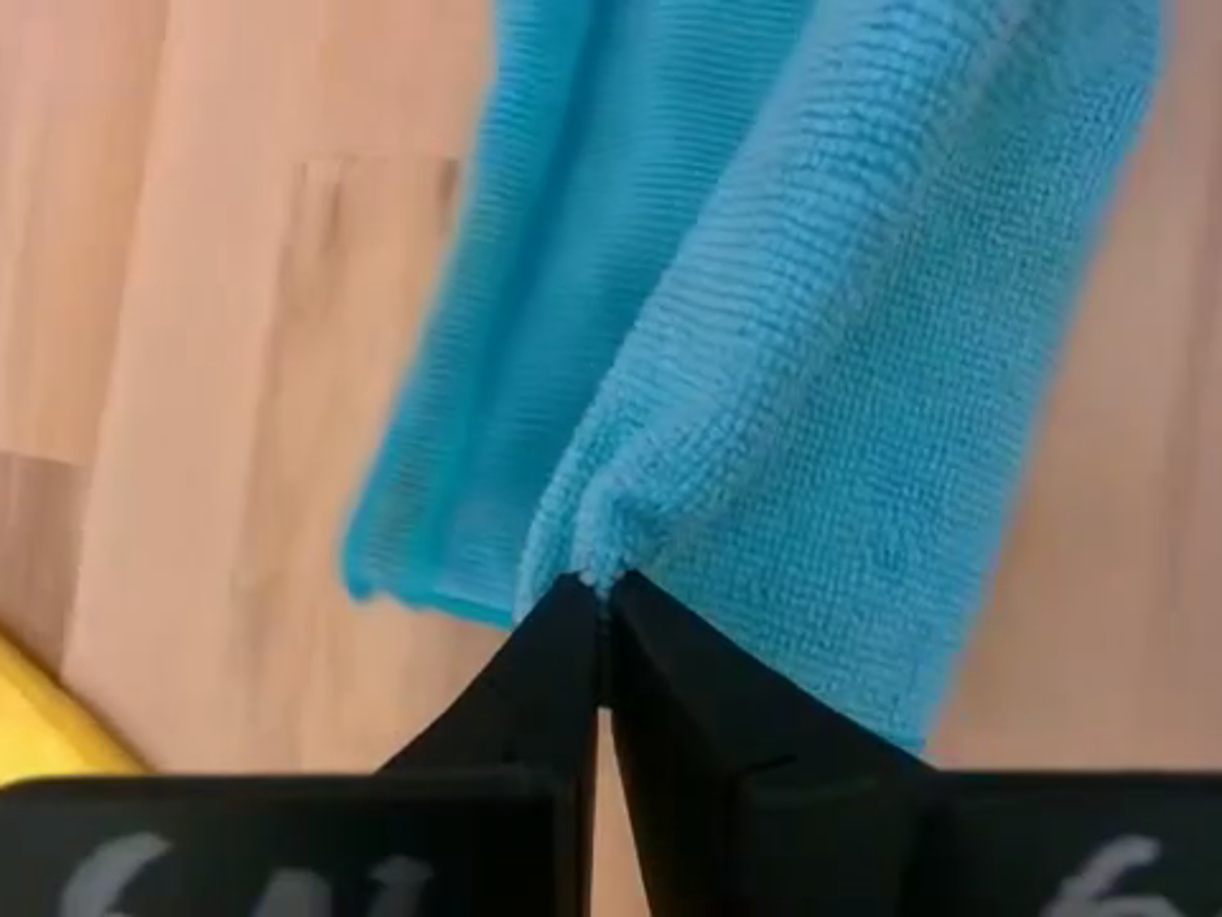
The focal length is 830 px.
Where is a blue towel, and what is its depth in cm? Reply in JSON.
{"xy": [793, 179], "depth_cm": 12.6}
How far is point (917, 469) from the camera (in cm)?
13.8
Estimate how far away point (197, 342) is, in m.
0.192
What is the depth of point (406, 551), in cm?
16.8
